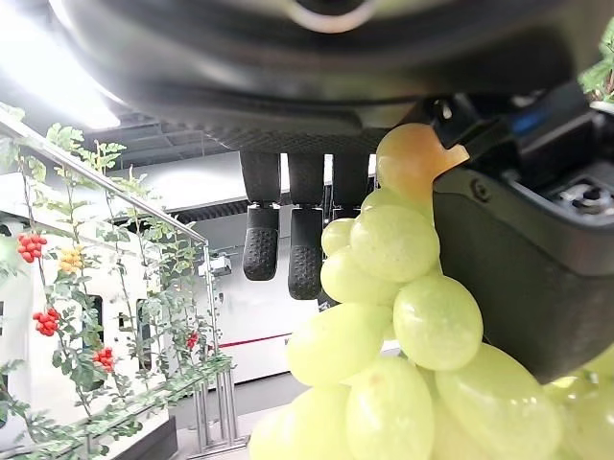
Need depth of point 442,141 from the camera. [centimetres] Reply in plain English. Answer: In camera coordinates, point 442,141 has a depth of 6.4 cm.
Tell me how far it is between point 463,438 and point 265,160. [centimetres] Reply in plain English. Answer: The distance of point 463,438 from point 265,160 is about 11.1 cm.
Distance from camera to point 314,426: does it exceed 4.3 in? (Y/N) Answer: N
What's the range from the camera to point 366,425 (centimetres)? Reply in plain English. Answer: The distance from the camera to point 366,425 is 6.5 cm.
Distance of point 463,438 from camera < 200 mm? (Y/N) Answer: Y
